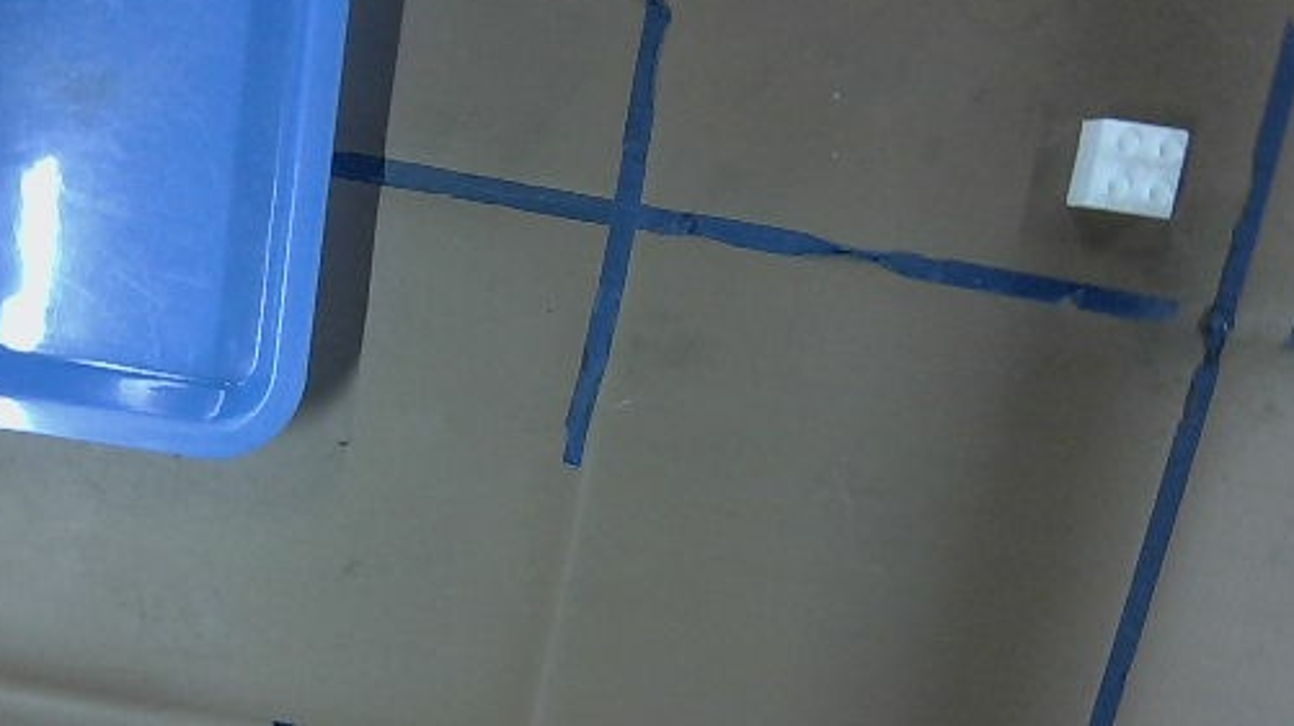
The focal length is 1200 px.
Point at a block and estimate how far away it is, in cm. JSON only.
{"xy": [1127, 169], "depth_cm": 44.0}
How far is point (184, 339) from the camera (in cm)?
47.7
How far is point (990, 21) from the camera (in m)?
0.449
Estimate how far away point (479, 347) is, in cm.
47.5
